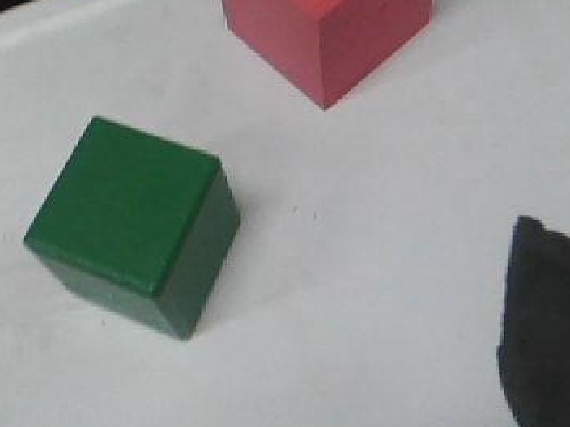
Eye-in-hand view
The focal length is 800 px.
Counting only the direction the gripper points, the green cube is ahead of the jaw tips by twelve centimetres.
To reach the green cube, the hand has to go left.
